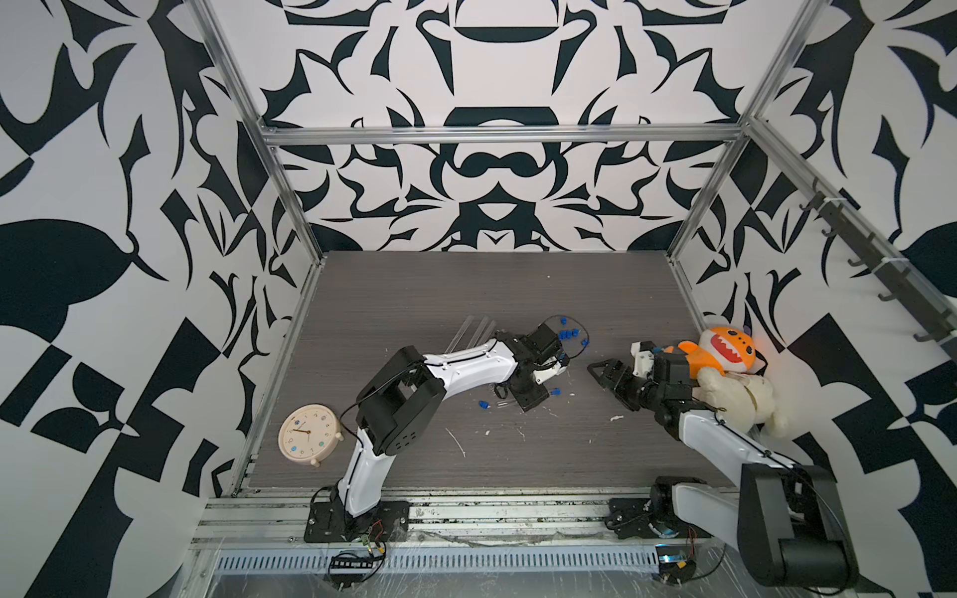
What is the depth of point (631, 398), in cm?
79.4
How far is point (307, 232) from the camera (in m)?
1.188
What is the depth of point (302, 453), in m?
0.816
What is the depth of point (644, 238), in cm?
124.7
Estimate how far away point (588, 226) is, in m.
1.223
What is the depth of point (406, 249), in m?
1.275
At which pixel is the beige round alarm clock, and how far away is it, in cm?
(310, 433), 83.9 cm
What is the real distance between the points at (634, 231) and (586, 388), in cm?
57.8
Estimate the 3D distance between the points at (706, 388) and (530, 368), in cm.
44.6
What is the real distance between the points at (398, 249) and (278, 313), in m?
0.414
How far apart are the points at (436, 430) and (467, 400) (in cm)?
10.0
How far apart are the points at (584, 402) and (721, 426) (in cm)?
37.5
